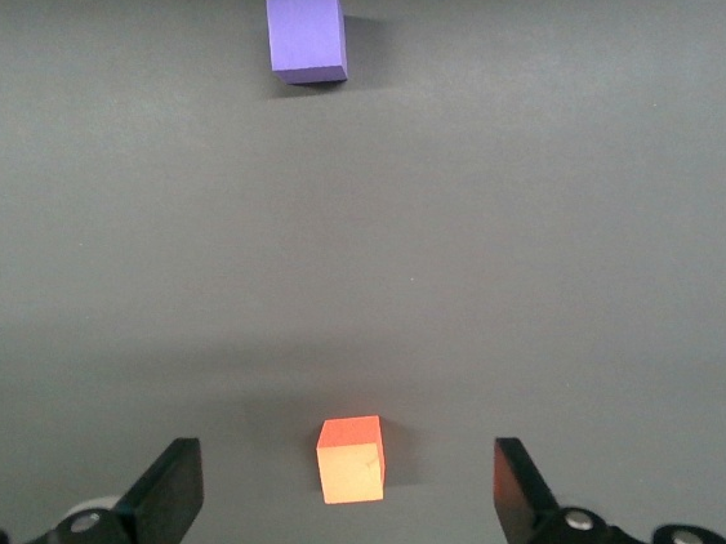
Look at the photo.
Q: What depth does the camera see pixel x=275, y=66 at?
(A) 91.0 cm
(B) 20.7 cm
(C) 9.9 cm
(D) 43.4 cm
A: D
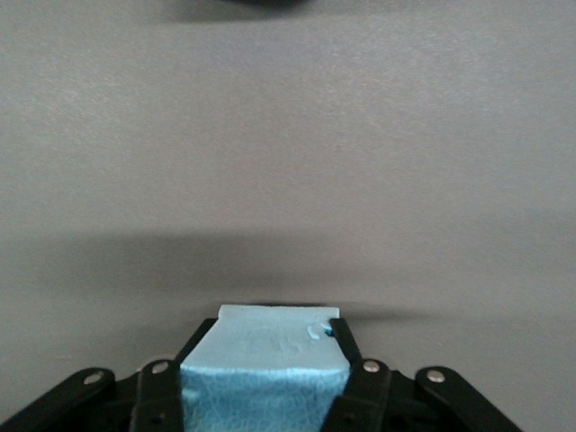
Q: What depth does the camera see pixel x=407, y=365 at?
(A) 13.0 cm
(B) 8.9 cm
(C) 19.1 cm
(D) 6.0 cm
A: C
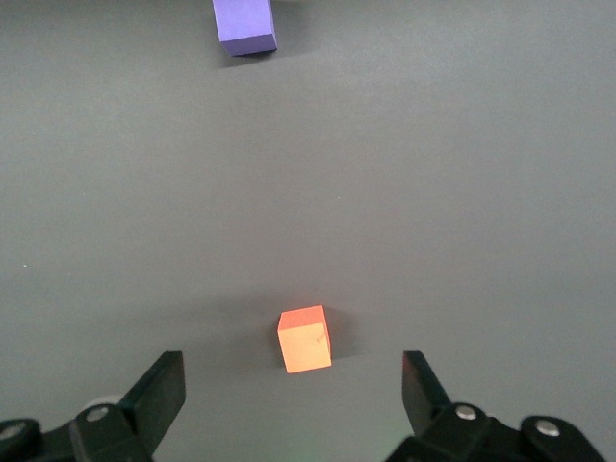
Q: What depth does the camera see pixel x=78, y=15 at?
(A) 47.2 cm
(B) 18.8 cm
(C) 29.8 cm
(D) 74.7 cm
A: A
